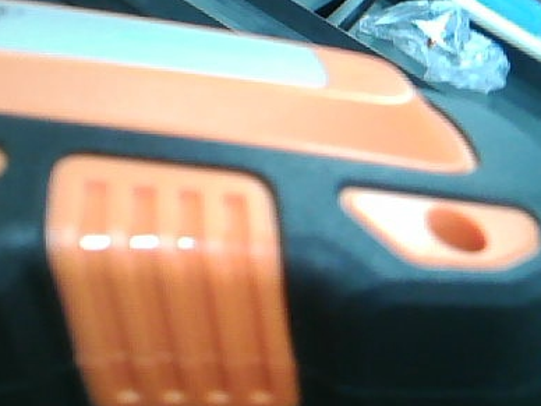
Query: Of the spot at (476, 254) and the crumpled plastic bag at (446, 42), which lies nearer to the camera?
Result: the spot at (476, 254)
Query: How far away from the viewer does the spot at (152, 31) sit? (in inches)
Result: roughly 3.8 in
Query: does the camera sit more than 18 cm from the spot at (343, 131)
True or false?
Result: false
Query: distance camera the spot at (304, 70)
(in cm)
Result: roughly 8.7 cm
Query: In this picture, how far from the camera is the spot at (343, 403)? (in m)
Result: roughly 0.062 m
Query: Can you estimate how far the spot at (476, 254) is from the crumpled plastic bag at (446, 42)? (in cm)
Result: roughly 140.5 cm
